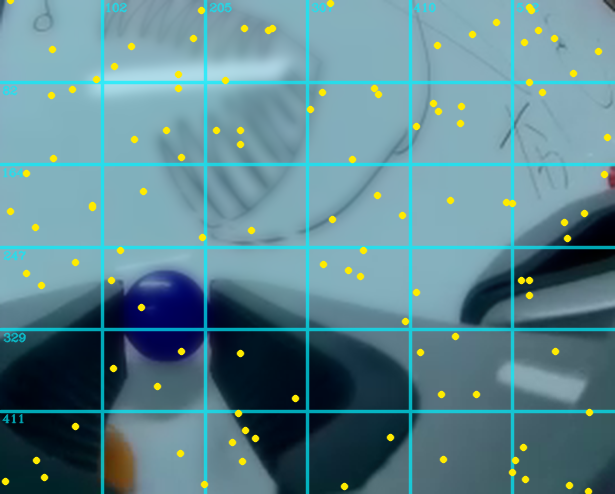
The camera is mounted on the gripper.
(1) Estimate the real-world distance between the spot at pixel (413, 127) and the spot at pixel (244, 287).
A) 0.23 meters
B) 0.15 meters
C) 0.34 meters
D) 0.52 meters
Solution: B
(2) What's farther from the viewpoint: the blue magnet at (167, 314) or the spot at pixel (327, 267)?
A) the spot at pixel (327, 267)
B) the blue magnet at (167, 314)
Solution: A
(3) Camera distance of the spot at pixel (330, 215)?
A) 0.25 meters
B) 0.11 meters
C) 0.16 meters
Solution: C
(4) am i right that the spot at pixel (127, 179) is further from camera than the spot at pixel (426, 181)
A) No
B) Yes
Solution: A
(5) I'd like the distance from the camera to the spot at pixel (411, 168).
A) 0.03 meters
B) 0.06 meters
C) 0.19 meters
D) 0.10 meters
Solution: C
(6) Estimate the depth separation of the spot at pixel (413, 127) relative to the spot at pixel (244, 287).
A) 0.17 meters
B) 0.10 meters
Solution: B
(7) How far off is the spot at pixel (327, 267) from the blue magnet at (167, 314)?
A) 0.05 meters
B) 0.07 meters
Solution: B
